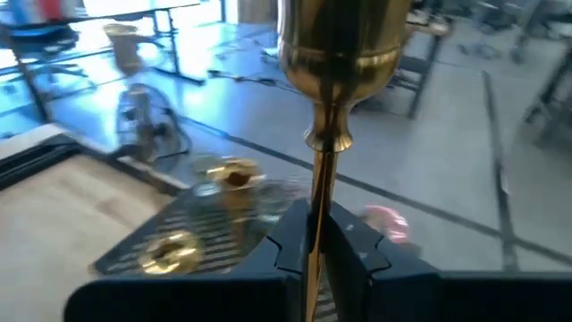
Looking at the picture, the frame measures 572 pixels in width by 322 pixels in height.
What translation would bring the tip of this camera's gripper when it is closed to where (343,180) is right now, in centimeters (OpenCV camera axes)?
(36.0, 11.6, 196.4)

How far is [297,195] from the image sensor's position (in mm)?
367

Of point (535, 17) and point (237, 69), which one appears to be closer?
point (237, 69)

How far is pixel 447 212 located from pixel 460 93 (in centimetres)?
234.5

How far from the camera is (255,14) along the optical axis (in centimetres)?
554.4

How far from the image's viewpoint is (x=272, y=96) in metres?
3.15

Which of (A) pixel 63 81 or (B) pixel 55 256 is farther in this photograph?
(A) pixel 63 81

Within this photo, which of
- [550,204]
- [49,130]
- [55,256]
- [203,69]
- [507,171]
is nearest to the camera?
[55,256]

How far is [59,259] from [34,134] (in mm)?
416

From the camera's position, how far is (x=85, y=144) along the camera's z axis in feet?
2.23

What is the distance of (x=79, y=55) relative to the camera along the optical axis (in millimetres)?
3143

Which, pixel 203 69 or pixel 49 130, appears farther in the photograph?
pixel 203 69

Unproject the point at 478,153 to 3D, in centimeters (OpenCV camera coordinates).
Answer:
(162.1, -6.9, 249.6)

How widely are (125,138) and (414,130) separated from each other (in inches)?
94.44

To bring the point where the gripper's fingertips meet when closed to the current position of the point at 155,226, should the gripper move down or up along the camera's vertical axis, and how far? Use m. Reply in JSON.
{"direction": "down", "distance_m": 0.063}

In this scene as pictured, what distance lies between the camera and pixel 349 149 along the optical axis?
241.0cm

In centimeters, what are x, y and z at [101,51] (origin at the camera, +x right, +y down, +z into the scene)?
(-223.5, -128.9, 336.7)

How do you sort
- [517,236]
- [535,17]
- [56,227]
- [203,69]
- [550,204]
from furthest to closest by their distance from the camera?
1. [535,17]
2. [203,69]
3. [550,204]
4. [517,236]
5. [56,227]

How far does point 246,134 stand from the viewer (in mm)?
2475

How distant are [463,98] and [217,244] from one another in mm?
3885

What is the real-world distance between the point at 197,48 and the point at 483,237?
4.01m

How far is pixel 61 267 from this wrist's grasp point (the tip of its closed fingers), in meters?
0.52

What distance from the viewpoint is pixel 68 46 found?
276.6 cm

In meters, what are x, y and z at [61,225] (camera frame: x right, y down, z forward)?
(-0.409, 0.114, 0.508)

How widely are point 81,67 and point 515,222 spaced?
415.2cm

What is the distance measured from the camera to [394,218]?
0.35 metres

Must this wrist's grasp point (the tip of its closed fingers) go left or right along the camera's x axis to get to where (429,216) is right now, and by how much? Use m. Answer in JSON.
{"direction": "right", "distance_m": 0.866}
